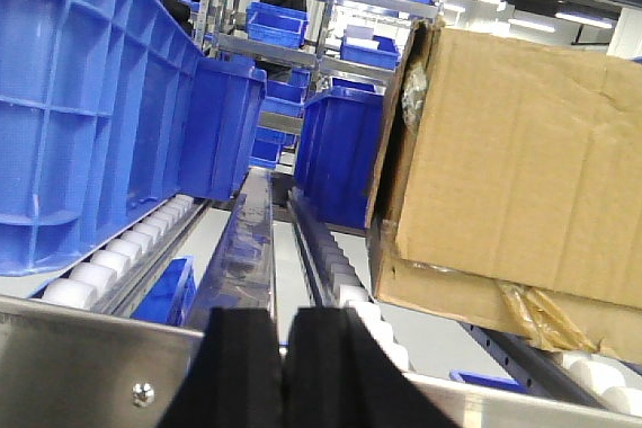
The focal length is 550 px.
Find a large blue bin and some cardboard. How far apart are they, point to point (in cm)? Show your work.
Large blue bin: at (341, 125), depth: about 70.4 cm
Cardboard: at (514, 181), depth: about 37.6 cm
Gap in the image plane: about 11.7 cm
Depth gap = 70.4 - 37.6 = 32.8 cm
Distance = sqrt(gap in the image plane^2 + depth gap^2) = sqrt(11.7^2 + 32.8^2) = 34.8 cm
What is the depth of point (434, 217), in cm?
37.9
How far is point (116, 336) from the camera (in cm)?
20.1
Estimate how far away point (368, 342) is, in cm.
9.7
